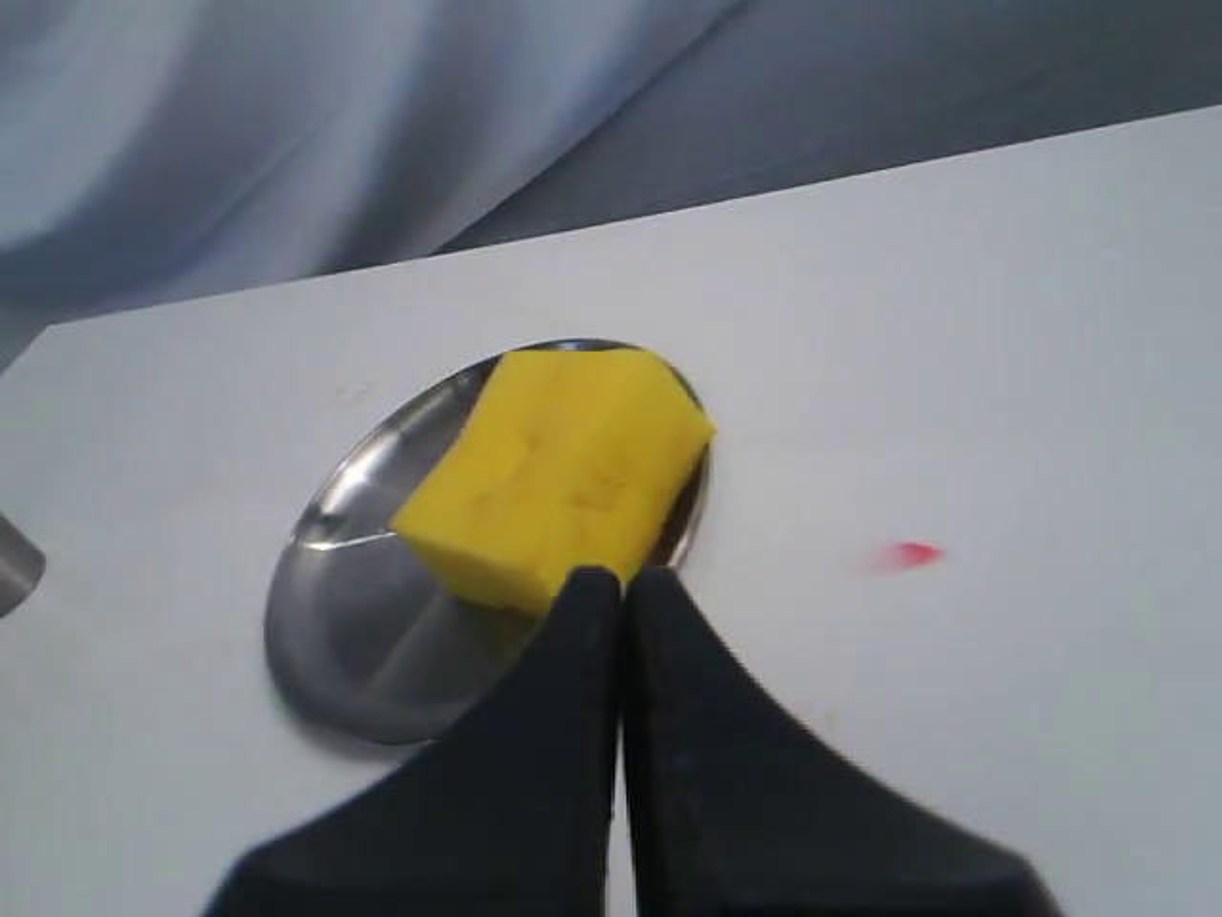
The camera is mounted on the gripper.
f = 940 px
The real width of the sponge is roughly 112 millimeters.
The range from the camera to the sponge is 431 millimeters.
